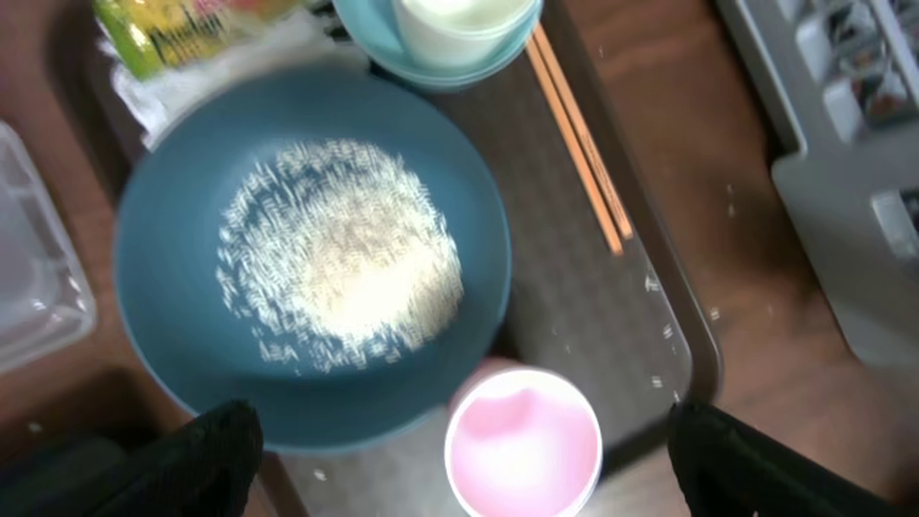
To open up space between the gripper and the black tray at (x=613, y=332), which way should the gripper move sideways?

left

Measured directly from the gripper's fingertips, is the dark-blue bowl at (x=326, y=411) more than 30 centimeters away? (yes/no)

no

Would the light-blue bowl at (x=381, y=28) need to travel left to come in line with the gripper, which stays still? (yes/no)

no

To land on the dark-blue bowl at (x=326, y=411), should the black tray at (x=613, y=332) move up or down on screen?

down

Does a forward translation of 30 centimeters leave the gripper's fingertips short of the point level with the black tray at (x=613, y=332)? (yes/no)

no

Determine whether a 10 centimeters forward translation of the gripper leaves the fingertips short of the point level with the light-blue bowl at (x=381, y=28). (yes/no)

yes

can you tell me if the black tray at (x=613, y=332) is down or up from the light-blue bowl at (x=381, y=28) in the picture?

down

